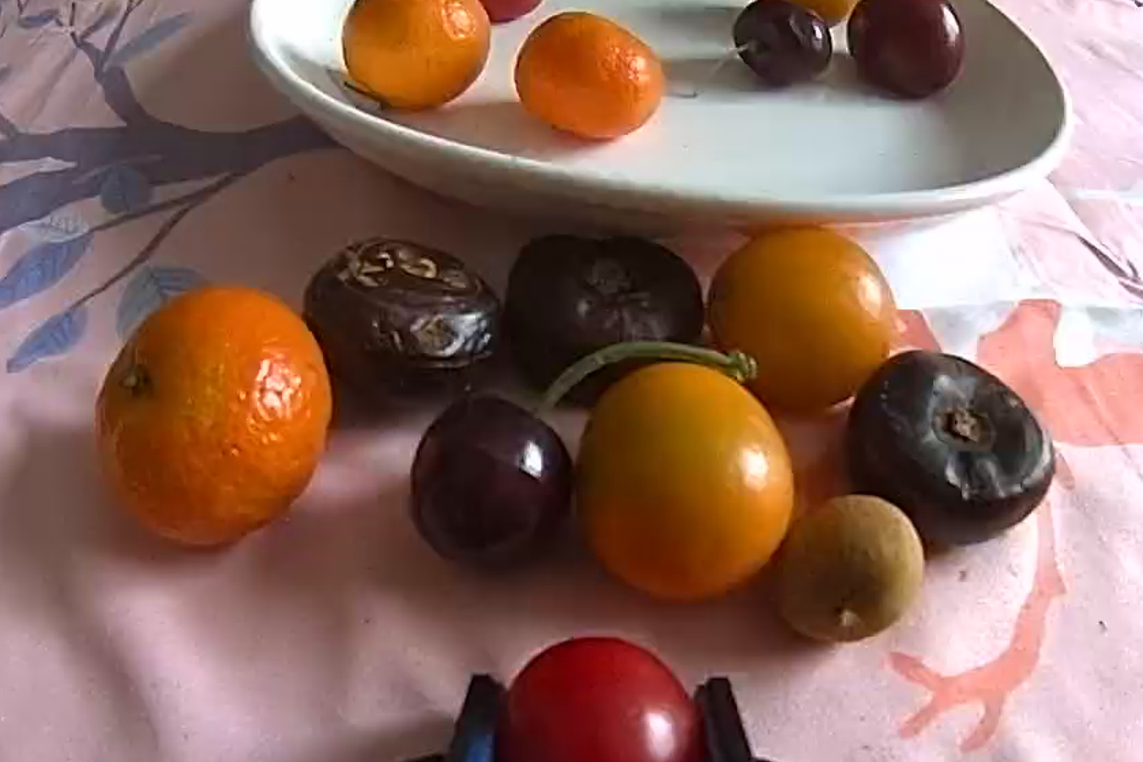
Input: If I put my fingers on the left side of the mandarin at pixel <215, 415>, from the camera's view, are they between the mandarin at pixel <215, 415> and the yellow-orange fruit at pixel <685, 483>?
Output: no
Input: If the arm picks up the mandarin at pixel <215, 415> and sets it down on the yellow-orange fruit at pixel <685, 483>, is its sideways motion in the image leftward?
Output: no
